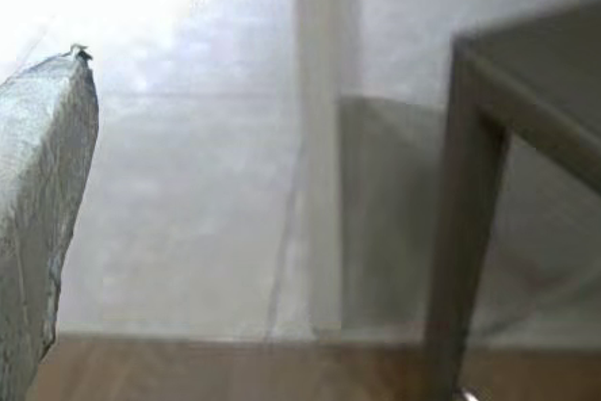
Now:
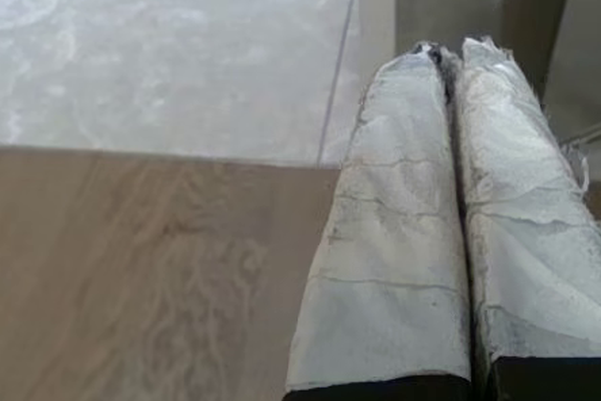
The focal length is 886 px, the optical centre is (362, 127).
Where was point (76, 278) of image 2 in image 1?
out of view
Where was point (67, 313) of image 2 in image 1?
out of view
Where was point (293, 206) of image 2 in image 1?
[245, 385]
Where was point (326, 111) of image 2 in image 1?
[276, 284]
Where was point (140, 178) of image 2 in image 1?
[93, 360]
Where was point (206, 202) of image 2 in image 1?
[159, 384]
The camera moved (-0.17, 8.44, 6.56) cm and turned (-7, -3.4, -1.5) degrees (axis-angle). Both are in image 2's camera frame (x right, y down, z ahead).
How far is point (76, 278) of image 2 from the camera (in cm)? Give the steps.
In image 1: out of view, so can't triangulate
Depth by eye ≈ 98.7 cm
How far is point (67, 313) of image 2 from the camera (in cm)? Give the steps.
In image 1: out of view, so can't triangulate
Depth by eye ≈ 95.4 cm
